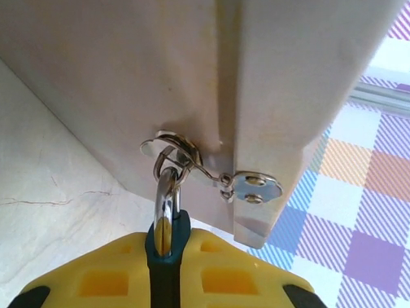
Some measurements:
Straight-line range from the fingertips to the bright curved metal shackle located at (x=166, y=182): 2 cm.
